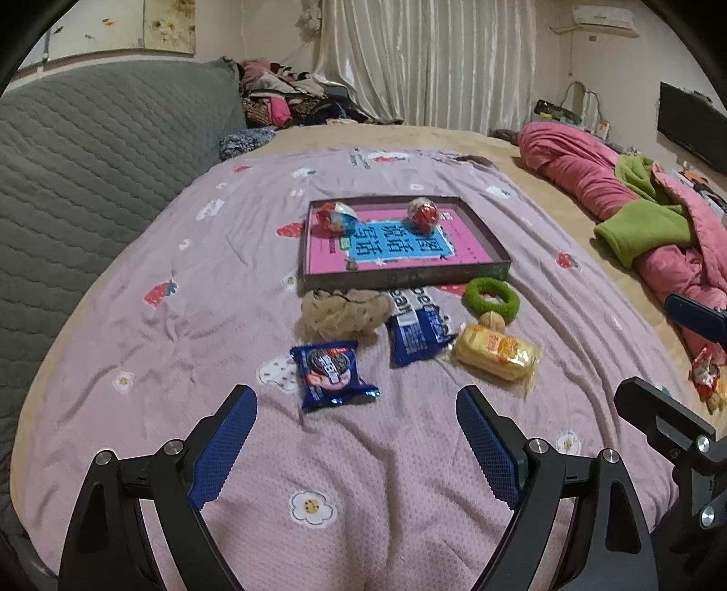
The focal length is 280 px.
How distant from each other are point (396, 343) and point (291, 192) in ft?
1.553

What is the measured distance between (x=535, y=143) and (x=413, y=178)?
597mm

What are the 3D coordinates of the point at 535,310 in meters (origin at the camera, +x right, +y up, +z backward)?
(0.245, 0.002, -0.333)

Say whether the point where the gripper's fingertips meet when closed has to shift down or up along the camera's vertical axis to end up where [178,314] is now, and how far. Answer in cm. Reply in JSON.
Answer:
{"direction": "up", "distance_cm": 3.1}

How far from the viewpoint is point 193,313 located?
0.327 meters

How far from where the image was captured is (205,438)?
0.241 feet

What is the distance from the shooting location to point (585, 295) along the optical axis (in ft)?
1.121

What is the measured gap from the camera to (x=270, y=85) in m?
1.355

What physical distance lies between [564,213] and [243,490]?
883 millimetres

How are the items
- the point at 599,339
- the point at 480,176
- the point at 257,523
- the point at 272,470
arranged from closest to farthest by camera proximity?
the point at 257,523 → the point at 272,470 → the point at 599,339 → the point at 480,176

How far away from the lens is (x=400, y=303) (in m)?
0.358

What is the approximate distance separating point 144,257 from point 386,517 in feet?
1.869

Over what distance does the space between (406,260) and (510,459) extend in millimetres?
370

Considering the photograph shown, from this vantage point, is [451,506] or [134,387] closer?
[451,506]

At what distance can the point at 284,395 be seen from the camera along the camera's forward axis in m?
0.252

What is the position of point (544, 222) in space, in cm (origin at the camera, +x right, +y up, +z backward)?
(43.3, 20.9, -52.7)

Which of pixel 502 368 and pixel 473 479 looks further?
pixel 502 368

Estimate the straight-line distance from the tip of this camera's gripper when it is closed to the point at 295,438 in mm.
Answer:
132

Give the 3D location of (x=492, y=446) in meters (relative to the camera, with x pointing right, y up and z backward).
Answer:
(0.044, -0.044, -0.077)

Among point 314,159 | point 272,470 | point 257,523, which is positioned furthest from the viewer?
point 314,159

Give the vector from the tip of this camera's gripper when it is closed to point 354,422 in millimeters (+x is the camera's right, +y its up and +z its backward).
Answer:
(-4, -63, -104)

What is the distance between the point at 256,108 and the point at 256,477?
1932mm

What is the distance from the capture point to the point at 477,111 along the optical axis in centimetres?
215.2

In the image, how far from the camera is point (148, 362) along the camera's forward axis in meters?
0.273

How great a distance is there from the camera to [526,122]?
2.198 metres

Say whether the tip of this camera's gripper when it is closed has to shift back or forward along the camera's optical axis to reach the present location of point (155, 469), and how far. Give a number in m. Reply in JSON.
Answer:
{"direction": "back", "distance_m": 0.075}

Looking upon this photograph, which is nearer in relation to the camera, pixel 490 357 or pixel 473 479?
pixel 473 479
